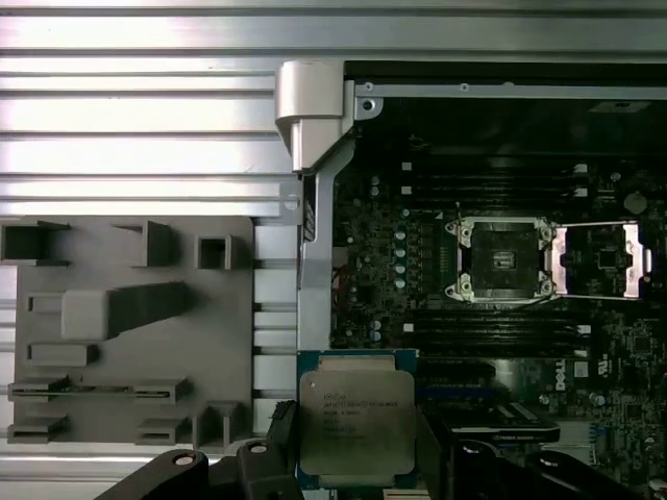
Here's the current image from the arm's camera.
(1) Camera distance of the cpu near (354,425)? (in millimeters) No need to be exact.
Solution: Approx. 152 mm
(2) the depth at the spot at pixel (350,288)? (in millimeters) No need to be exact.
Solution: Approx. 358 mm
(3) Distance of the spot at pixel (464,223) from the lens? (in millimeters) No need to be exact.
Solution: Approx. 360 mm
